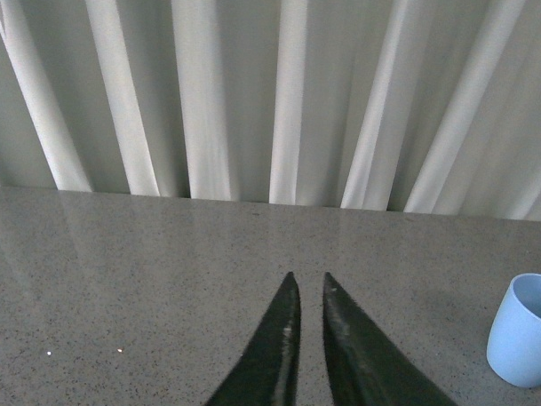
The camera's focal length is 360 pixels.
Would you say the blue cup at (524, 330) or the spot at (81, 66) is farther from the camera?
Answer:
the spot at (81, 66)
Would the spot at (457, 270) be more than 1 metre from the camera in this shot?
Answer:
no
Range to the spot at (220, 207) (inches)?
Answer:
26.2 inches
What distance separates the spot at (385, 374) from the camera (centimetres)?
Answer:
6.2 centimetres
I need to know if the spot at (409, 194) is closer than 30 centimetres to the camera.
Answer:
no
